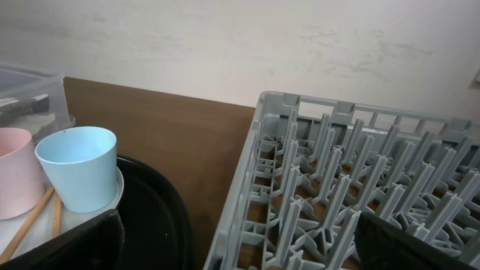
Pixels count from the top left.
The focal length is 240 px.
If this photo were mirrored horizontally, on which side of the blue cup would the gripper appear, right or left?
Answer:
left
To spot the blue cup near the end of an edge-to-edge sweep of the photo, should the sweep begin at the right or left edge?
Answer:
right
